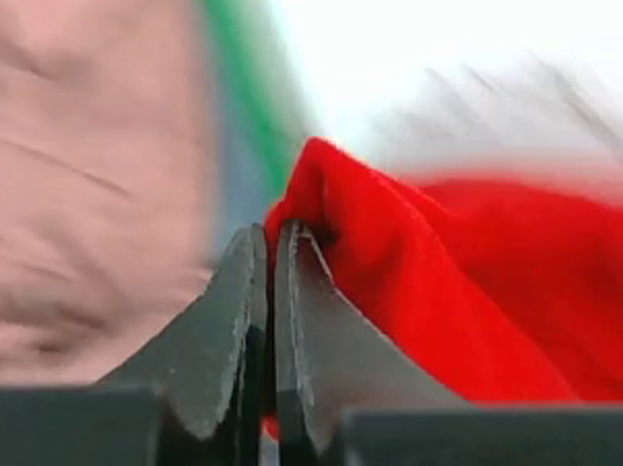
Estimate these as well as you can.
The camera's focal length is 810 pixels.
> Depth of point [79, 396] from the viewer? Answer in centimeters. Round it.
3 cm
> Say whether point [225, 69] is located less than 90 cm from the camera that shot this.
yes
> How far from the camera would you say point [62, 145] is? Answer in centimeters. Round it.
45 cm
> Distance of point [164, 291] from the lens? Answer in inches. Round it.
17 in
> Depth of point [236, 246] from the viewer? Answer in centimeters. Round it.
13 cm
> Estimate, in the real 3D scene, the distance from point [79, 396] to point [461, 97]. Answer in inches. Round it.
17 in
